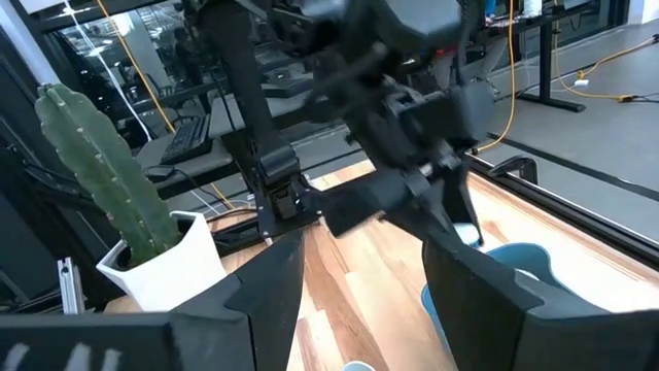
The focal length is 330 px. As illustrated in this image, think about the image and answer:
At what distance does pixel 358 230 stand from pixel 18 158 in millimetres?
527

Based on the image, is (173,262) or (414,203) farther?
(173,262)

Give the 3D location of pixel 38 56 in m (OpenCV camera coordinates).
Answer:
(-2.416, -1.038, 2.666)

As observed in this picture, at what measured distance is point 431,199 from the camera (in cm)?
25.2

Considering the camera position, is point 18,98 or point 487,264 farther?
point 18,98

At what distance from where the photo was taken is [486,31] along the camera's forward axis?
2222mm

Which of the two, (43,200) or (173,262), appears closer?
(173,262)

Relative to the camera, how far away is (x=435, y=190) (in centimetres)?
26.0

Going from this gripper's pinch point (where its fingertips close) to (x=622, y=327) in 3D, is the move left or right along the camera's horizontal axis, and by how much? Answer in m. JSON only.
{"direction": "right", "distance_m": 0.024}

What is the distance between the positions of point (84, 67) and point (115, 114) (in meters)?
0.47

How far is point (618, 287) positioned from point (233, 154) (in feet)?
2.81

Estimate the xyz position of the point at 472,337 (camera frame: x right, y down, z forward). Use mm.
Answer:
(30, 34, 75)

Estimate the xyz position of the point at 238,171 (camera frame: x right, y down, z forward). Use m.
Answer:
(-0.285, -0.038, 0.961)

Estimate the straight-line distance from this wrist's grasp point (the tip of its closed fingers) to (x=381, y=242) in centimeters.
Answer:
44.6

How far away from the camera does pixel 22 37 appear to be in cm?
256.6

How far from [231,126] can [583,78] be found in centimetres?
357.0

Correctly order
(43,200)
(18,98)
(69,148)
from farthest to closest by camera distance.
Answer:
1. (18,98)
2. (43,200)
3. (69,148)

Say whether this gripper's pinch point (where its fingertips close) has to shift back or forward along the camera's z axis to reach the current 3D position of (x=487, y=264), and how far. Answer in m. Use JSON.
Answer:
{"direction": "back", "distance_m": 0.031}

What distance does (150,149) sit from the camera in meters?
1.14

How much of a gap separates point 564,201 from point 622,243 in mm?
100

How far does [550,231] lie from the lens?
46.8 centimetres

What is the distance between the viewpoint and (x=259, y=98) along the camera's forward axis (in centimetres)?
53.8

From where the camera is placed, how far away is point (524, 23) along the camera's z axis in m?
2.34

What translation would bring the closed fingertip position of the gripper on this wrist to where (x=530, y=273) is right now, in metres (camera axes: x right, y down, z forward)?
(0.193, 0.075, 0.240)

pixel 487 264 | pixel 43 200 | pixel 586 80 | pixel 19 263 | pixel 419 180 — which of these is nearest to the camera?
pixel 487 264

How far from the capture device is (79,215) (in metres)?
0.53

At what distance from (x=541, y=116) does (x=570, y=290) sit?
112.16 inches
